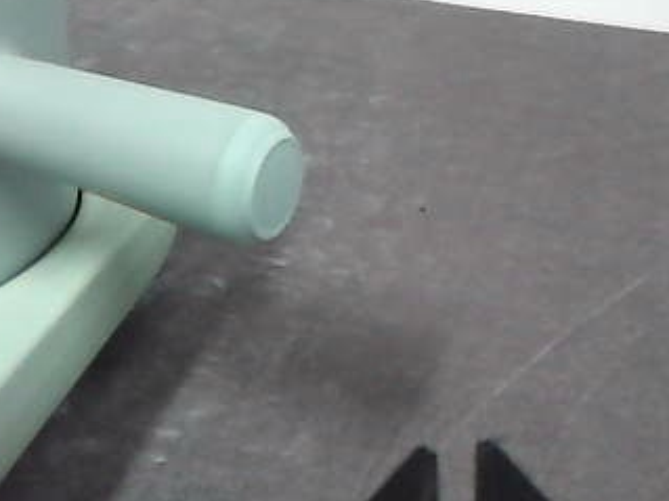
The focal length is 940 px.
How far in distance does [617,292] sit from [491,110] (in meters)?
0.19

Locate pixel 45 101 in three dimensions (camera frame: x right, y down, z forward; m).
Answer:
(-0.068, -0.036, 0.237)

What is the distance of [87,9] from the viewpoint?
64.9cm

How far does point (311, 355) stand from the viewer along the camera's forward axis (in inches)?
13.66

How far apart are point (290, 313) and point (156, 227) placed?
6.9cm

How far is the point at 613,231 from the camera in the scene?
430mm

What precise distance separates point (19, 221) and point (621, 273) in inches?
9.64

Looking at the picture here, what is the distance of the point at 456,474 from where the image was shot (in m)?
0.30

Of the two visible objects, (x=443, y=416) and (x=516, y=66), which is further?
(x=516, y=66)

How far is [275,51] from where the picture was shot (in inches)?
23.81

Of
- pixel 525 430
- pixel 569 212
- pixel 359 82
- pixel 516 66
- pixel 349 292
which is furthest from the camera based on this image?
pixel 516 66

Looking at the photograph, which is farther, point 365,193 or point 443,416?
point 365,193

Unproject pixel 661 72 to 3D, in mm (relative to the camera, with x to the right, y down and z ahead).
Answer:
(219, -120, 614)

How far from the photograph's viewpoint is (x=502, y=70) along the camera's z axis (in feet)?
1.97

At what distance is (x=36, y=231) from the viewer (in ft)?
0.94

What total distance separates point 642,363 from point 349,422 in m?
0.12

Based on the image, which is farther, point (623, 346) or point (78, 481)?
point (623, 346)

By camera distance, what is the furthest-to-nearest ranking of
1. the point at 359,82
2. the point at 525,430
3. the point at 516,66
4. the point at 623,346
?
the point at 516,66 > the point at 359,82 > the point at 623,346 > the point at 525,430

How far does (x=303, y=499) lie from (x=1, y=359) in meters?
0.10

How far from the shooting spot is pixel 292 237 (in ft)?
1.36

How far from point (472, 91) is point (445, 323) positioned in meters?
0.24

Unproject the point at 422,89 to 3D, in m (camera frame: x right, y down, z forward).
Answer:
(0.053, -0.098, 0.567)

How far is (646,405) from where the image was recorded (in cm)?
32.7
